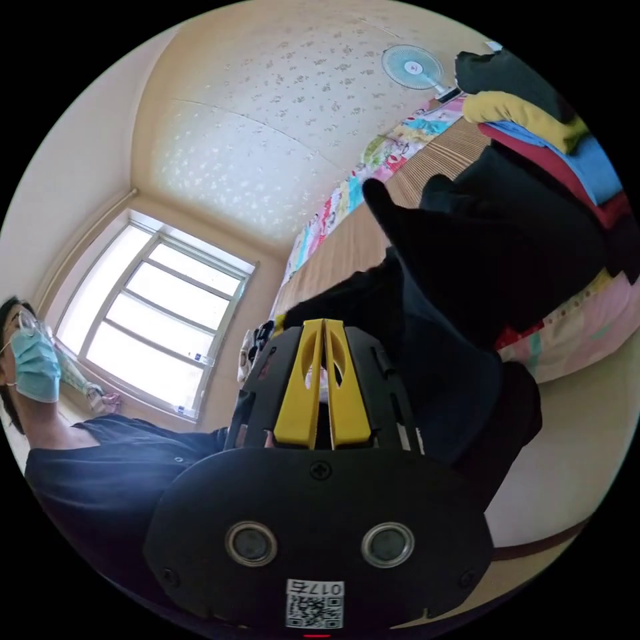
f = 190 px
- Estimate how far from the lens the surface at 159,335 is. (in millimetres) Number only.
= 1610
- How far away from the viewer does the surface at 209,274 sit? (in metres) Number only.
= 2.069
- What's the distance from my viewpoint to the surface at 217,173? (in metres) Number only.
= 1.372
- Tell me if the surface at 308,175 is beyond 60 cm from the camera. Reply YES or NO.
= YES.
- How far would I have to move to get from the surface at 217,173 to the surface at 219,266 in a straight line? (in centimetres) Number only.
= 113.9
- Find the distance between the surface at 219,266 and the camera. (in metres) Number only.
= 2.121
